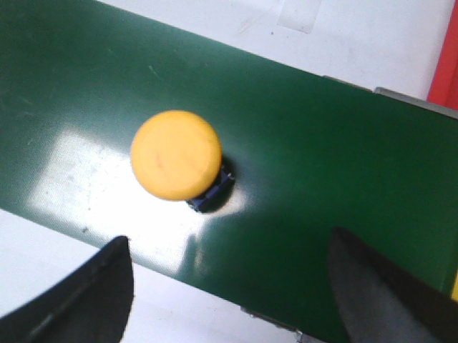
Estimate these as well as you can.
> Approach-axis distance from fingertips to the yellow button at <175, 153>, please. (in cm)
approximately 4.0 centimetres
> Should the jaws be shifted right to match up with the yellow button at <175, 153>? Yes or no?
no
